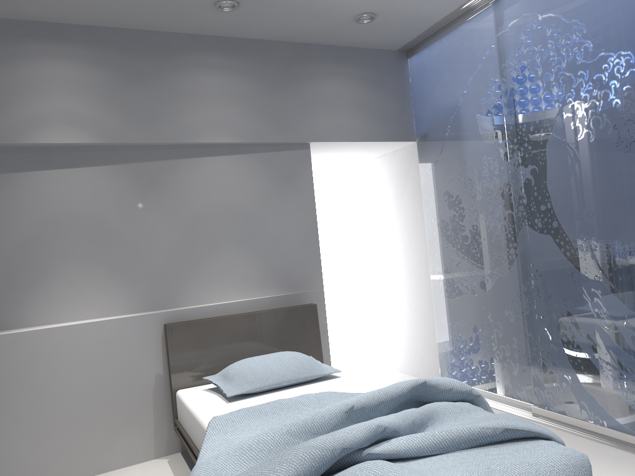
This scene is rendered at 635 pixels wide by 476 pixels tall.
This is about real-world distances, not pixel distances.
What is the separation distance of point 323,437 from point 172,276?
2.15 metres

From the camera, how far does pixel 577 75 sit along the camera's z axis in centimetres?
300

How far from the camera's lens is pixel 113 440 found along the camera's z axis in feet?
10.8

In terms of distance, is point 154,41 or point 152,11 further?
point 154,41

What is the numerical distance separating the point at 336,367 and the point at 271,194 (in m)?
2.28

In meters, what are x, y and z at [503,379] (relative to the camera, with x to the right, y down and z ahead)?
(1.28, 0.97, 3.77)

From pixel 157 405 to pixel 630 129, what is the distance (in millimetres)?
3098

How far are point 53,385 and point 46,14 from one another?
2.18 m

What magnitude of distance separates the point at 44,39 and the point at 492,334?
11.4 feet

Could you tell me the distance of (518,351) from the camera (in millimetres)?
3616

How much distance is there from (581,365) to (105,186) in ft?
10.1

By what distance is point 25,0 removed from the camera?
10.1 ft

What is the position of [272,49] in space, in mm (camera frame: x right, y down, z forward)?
(-327, -1371, 4005)

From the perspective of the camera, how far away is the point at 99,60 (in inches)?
137

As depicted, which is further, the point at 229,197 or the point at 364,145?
the point at 364,145

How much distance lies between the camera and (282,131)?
4003mm

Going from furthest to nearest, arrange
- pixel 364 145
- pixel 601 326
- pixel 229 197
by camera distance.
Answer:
1. pixel 364 145
2. pixel 229 197
3. pixel 601 326

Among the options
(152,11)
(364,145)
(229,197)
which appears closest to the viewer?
(152,11)

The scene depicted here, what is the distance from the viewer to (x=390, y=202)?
196 inches

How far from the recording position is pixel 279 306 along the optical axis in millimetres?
3912

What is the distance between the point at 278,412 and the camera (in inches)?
98.1

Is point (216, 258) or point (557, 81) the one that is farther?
point (216, 258)

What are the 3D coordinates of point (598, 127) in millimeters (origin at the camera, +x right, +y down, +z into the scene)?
(1489, -586, 2911)
